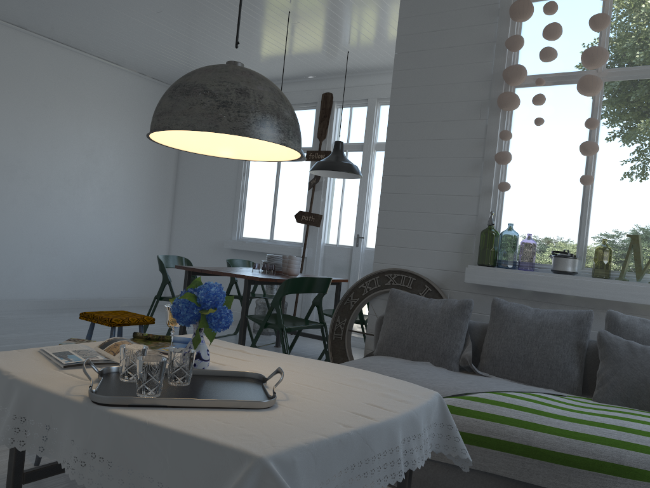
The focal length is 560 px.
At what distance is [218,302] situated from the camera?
211cm

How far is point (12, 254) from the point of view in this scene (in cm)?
744

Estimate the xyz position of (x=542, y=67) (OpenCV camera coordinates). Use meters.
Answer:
(1.61, -1.38, 4.17)

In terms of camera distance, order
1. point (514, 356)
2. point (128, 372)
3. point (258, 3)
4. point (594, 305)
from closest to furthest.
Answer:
point (128, 372), point (514, 356), point (594, 305), point (258, 3)

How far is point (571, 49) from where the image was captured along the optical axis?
160 inches

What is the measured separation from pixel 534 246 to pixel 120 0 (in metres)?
9.33

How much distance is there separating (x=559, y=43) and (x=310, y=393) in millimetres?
3399

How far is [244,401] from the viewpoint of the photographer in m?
1.75

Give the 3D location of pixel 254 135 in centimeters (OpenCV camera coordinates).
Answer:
(-24, -41, 194)

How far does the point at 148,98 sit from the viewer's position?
901 cm

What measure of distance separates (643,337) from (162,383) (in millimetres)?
2748

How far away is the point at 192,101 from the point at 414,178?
294 centimetres

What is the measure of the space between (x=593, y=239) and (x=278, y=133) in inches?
111

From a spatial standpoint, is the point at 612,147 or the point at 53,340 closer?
the point at 612,147

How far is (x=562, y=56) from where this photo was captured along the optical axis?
409cm

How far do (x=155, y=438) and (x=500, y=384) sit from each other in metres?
2.31

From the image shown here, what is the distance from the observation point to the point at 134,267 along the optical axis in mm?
9087

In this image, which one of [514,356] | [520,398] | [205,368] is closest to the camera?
[205,368]

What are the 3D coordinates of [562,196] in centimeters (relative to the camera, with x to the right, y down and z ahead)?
(171, -42, 405)

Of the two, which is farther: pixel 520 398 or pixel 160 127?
pixel 520 398

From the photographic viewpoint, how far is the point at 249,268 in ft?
21.0

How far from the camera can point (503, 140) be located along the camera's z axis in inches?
161

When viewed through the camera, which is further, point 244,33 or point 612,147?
point 244,33
